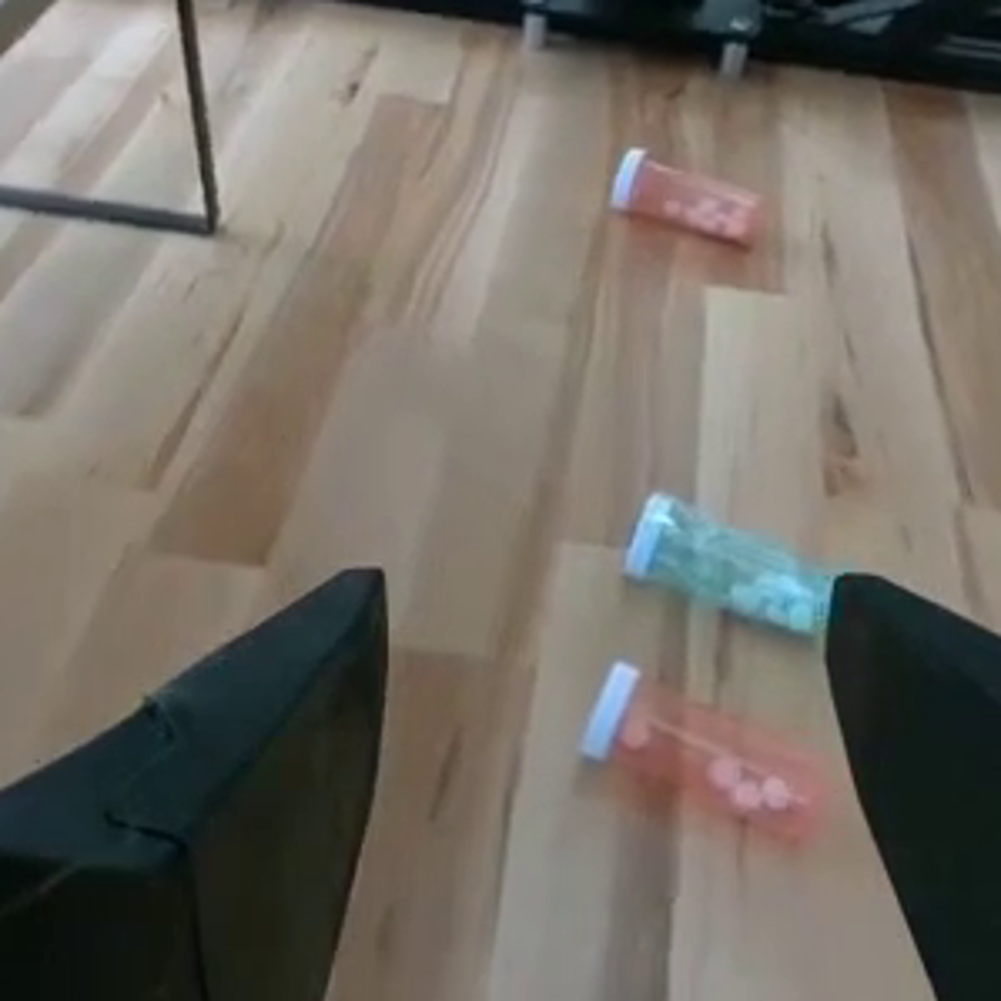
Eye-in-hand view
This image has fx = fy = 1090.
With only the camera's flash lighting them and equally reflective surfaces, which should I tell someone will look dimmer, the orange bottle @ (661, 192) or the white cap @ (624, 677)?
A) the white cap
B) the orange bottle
B
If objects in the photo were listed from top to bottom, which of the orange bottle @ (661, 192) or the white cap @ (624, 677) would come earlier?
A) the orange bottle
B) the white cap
A
